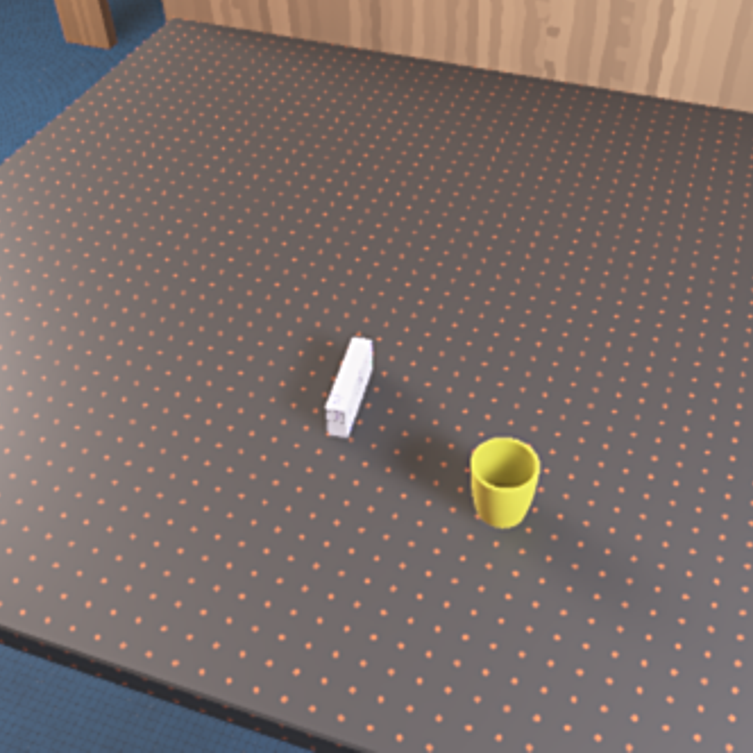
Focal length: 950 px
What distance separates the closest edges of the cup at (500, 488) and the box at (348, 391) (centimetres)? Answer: 11.1
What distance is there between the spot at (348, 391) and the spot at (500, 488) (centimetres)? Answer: 15.5
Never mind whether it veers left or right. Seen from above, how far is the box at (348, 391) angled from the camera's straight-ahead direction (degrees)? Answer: 16
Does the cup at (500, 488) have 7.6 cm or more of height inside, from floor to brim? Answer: No
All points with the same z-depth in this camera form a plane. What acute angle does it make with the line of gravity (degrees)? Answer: 46
